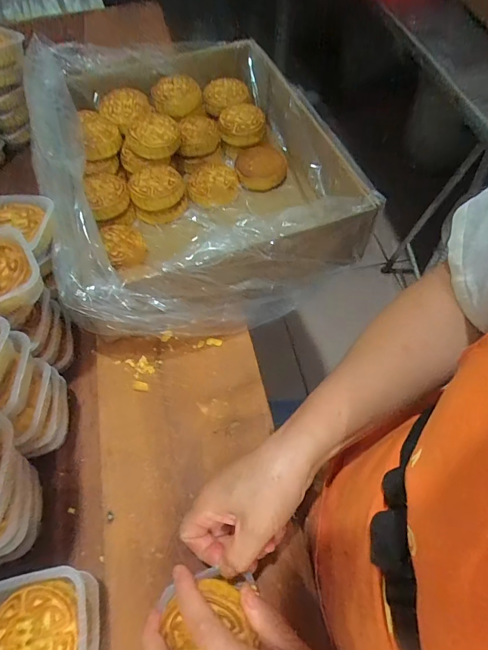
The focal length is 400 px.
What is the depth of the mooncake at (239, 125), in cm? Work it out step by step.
Edge pixels: (217, 124), (266, 124)
Real size ≈ 7.0 cm
Apparent size = 266 - 217 = 49 px
Depth = focal length × real size / apparent size = 400 × 7.0 / 49 = 57.1 cm
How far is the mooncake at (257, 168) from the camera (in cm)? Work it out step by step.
Edge pixels: (234, 168), (287, 168)
Real size ≈ 7.5 cm
Apparent size = 287 - 234 = 53 px
Depth = focal length × real size / apparent size = 400 × 7.5 / 53 = 56.6 cm
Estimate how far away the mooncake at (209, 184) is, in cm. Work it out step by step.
Edge pixels: (186, 184), (239, 184)
Real size ≈ 7.3 cm
Apparent size = 239 - 186 = 53 px
Depth = focal length × real size / apparent size = 400 × 7.3 / 53 = 55.1 cm
